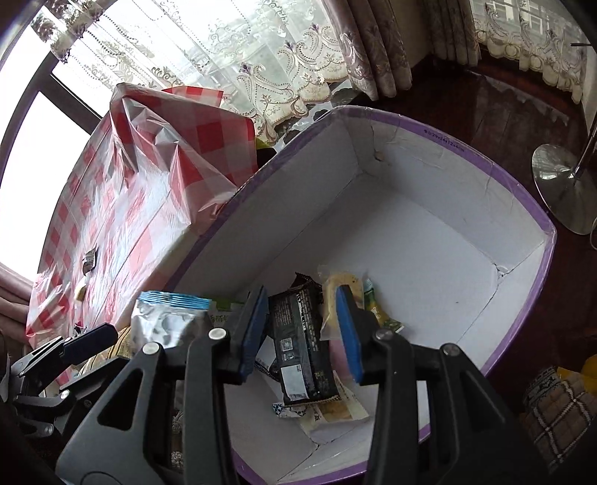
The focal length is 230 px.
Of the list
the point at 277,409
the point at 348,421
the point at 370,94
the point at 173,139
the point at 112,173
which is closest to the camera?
the point at 348,421

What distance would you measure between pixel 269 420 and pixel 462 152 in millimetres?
321

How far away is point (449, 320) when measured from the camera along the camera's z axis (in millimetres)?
190

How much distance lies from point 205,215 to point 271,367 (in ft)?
0.610

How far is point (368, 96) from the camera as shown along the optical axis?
3.031 ft

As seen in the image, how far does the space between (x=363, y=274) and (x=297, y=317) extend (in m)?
0.088

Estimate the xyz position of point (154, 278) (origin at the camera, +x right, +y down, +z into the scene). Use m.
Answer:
(-0.154, 0.048, 0.200)

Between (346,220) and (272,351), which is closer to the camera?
(272,351)

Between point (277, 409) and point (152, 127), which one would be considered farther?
point (152, 127)

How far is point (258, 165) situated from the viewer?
49.9cm

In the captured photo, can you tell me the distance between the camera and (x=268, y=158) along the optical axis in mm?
518

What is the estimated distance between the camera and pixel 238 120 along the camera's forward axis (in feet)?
1.353

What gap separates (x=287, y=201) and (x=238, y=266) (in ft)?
0.338

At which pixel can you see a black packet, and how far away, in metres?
(302,347), 0.211 metres

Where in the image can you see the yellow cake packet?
(344,280)

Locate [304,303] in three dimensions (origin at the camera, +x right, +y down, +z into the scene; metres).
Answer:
(0.002, 0.075, 0.236)

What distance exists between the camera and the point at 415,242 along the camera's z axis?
241 millimetres

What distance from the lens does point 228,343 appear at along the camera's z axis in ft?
0.246

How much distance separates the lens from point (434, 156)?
17.9cm
